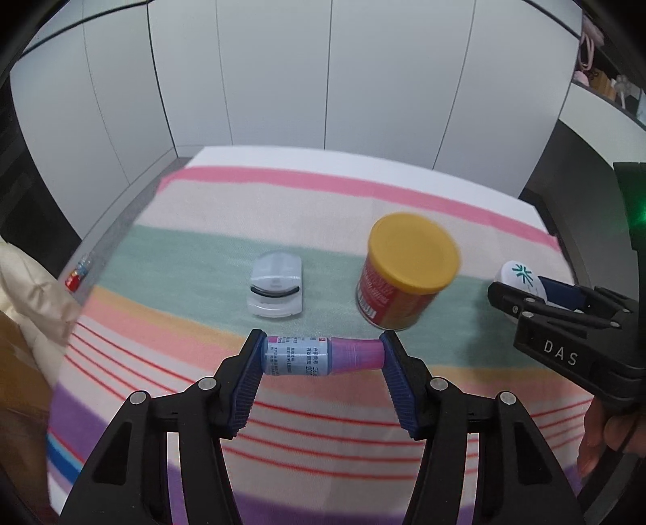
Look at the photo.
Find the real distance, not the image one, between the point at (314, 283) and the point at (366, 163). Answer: 19.2 centimetres
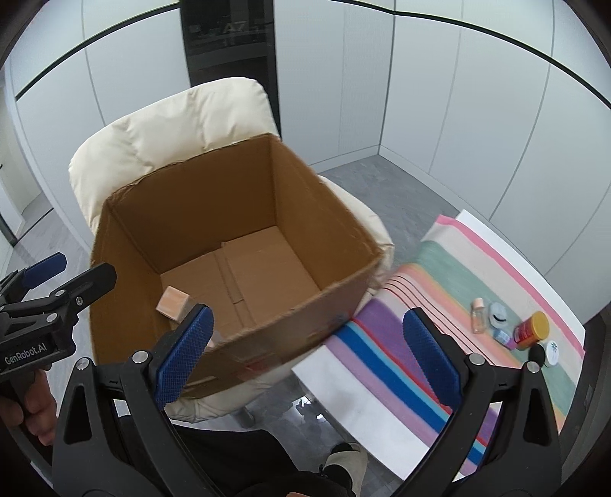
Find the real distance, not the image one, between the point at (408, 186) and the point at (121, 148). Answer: 140.5 centimetres
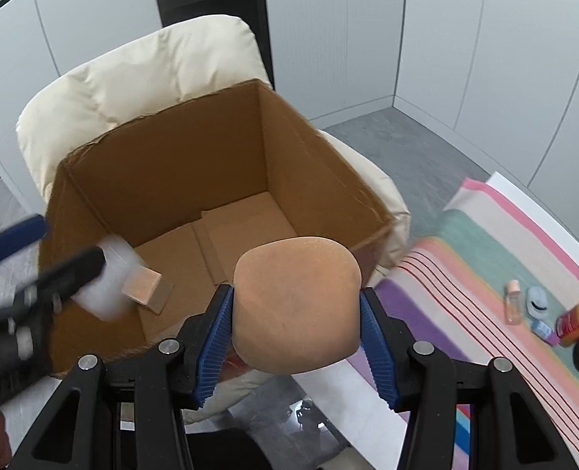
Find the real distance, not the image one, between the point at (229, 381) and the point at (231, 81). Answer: 50.7 centimetres
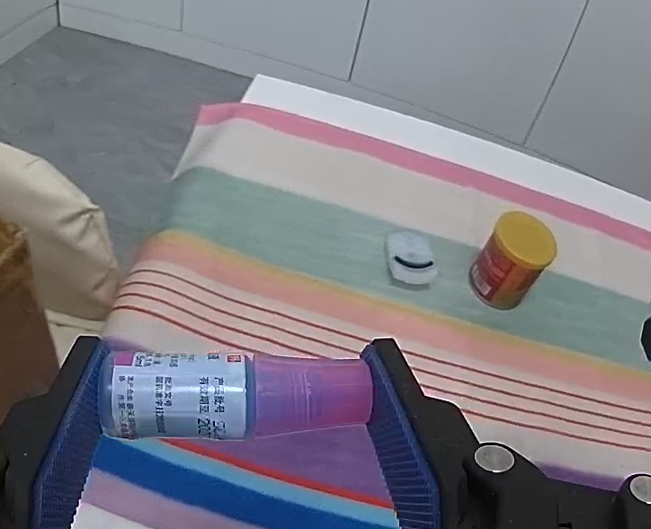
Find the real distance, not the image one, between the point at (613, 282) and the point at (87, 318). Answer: 49.4 centimetres
